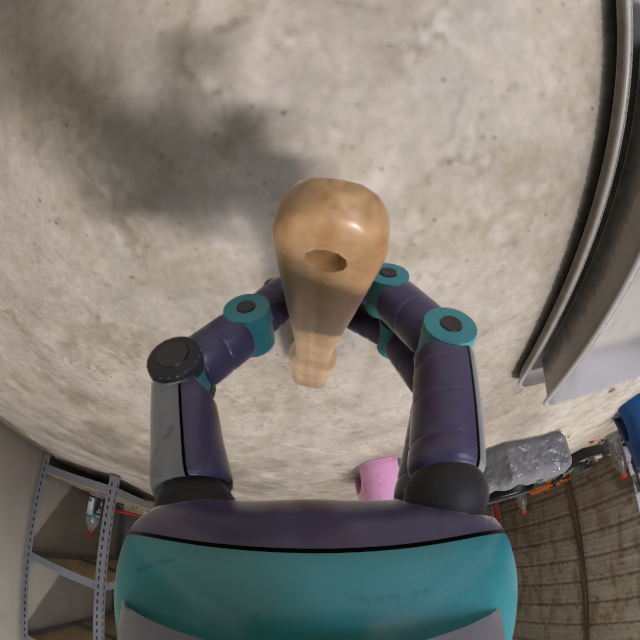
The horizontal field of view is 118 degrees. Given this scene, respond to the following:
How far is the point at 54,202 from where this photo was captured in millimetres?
168

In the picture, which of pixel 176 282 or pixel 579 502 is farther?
pixel 579 502

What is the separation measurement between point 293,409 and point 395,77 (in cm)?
39.6

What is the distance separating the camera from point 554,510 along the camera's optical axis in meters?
1.95

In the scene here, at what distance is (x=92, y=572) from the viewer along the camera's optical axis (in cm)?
90.6

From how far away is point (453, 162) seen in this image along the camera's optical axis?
0.17 metres

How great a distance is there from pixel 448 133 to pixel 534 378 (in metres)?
0.36

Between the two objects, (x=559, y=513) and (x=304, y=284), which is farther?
(x=559, y=513)

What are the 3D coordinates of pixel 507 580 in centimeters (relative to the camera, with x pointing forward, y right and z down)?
(2.8, 2.8, 3.8)

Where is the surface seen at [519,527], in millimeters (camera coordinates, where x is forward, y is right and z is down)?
(2312, 2115, 2200)

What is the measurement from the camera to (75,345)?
0.31 metres

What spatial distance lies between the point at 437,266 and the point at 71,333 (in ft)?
1.31

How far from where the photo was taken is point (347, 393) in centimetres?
38.6

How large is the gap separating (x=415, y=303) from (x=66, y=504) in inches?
79.62

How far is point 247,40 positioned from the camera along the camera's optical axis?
0.11m

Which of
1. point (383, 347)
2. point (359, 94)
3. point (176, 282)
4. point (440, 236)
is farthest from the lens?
point (176, 282)

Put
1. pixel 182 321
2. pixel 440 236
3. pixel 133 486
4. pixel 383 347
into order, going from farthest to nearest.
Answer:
pixel 133 486 → pixel 182 321 → pixel 440 236 → pixel 383 347

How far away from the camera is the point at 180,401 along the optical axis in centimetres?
6.8

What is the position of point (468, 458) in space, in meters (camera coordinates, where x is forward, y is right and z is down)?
(0.047, 0.026, 0.024)

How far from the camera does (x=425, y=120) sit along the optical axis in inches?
5.74

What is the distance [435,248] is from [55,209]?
300mm

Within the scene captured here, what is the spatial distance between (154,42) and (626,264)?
0.34m

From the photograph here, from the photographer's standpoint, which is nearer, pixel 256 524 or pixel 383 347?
pixel 256 524
